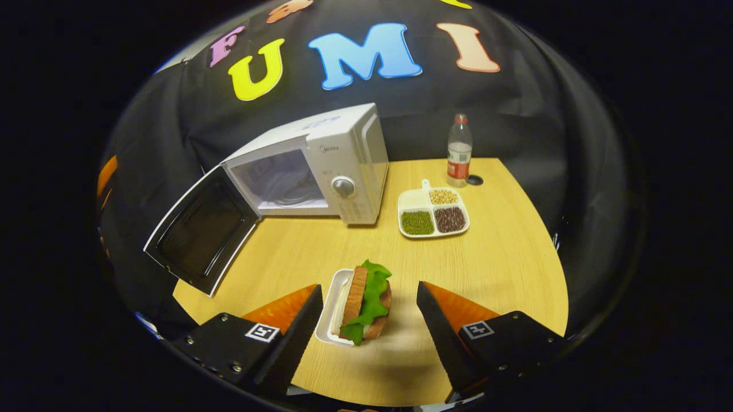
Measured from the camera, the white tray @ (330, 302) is 27.8 cm away.
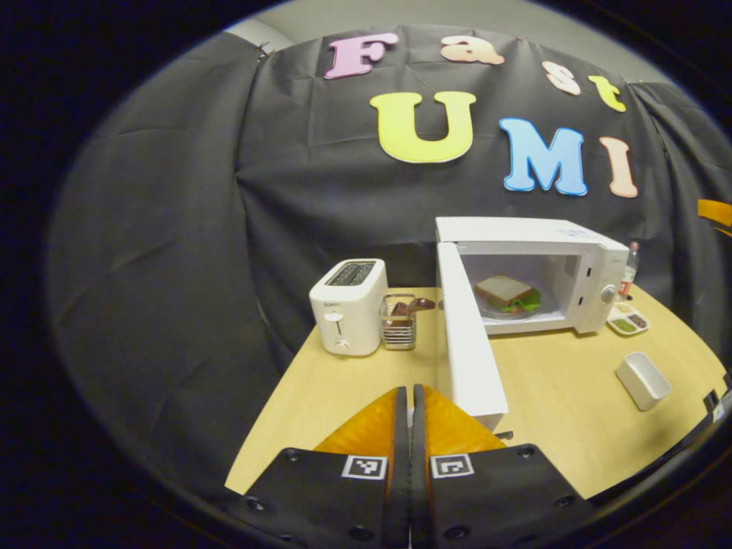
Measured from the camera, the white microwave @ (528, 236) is 40.7 cm away.
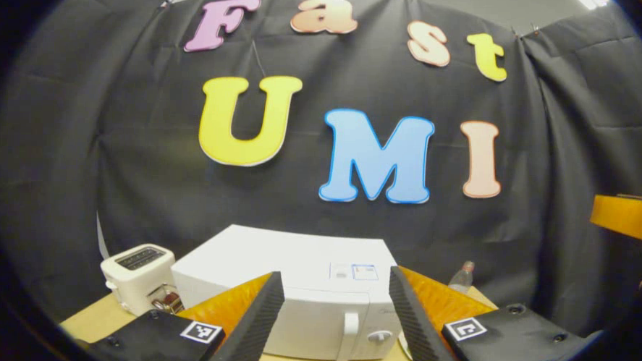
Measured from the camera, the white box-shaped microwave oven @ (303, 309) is 32.8 cm away.
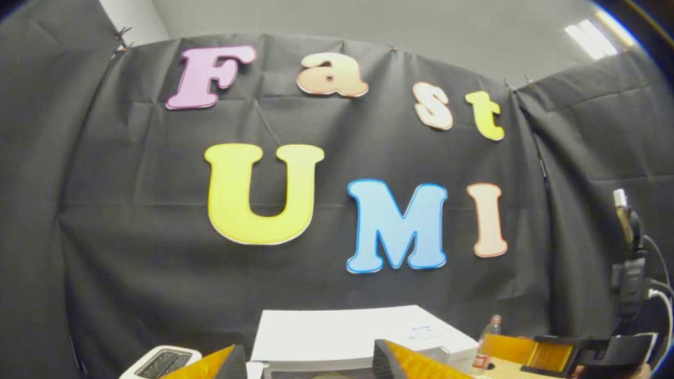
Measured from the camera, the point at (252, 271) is 67.8 cm away.
